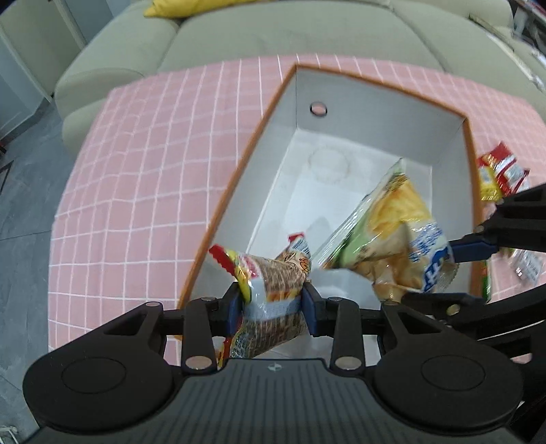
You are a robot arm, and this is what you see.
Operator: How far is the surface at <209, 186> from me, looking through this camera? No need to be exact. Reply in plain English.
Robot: Close to 12in.
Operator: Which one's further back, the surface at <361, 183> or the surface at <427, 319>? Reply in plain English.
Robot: the surface at <361, 183>
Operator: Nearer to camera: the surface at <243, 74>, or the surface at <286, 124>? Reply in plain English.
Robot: The surface at <286, 124> is closer.
